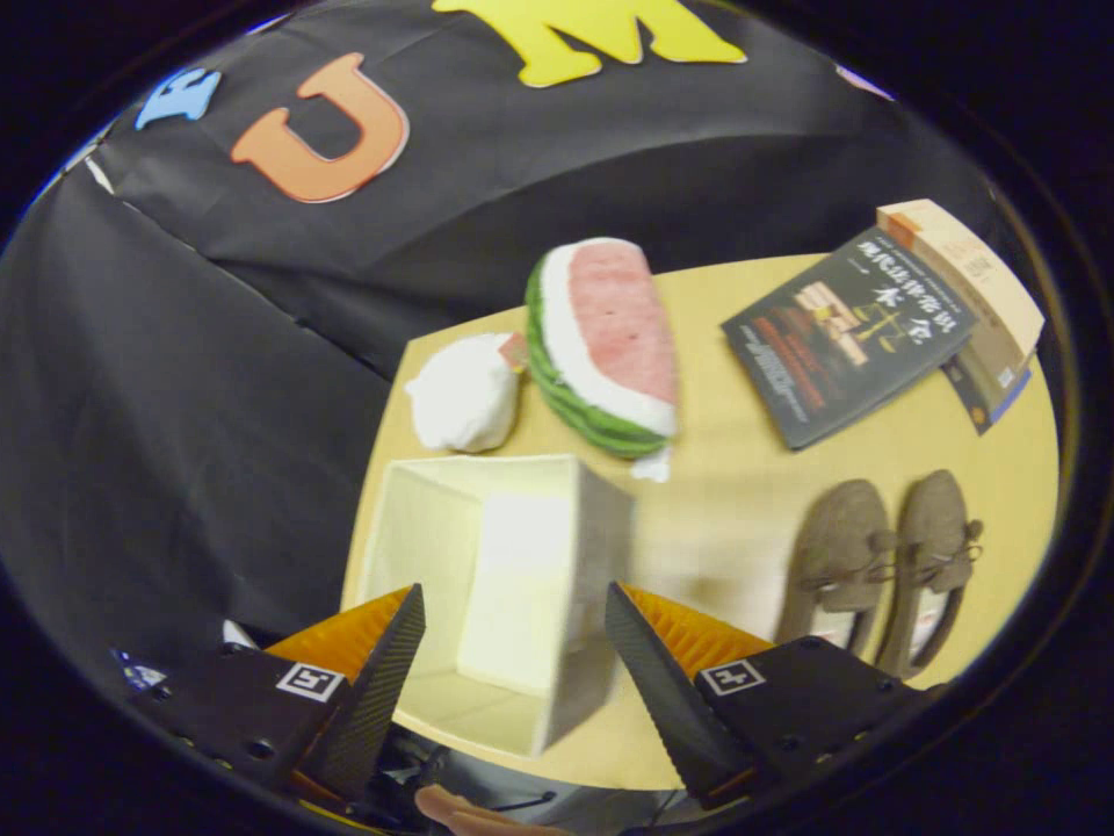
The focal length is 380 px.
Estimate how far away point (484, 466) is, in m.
0.287
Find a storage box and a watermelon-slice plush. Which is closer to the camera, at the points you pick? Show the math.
Storage box: at (505, 530), depth ≈ 41.5 cm
Watermelon-slice plush: at (602, 361), depth ≈ 31.8 cm
Depths: 31.8 < 41.5
Closer: watermelon-slice plush
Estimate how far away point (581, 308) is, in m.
0.339
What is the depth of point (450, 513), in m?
0.379
